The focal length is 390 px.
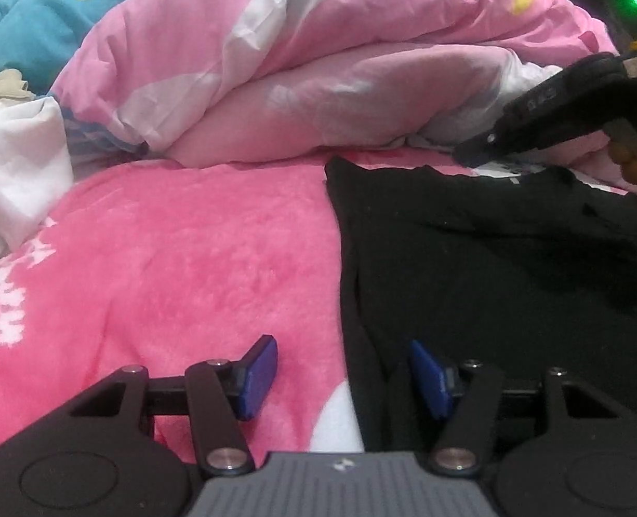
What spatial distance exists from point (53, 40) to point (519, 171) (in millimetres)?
673

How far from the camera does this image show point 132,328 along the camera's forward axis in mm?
167

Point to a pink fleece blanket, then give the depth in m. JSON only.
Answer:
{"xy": [157, 274], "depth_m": 0.211}

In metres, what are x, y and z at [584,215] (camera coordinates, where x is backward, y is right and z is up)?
(-0.314, 0.259, 0.042)

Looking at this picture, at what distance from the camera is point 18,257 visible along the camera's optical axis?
218 mm

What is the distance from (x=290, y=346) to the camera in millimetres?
166

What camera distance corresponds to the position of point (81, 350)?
0.496 feet

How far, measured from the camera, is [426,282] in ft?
0.685

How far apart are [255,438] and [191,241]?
0.161 metres

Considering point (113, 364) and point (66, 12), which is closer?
point (113, 364)

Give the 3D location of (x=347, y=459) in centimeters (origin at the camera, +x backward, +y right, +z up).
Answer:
(-6.2, 0.5, -3.6)

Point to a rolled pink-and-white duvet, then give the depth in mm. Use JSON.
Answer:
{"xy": [339, 72], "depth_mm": 380}

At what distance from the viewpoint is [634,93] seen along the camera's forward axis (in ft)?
0.448

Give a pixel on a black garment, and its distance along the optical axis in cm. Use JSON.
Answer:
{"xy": [520, 274], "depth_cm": 21.6}

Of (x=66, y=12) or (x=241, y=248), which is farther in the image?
(x=66, y=12)

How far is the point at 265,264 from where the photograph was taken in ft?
0.749

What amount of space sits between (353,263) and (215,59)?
0.270 metres

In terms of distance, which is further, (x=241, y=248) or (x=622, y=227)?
(x=622, y=227)

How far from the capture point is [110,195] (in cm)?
32.5

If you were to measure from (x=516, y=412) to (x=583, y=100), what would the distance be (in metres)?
0.158
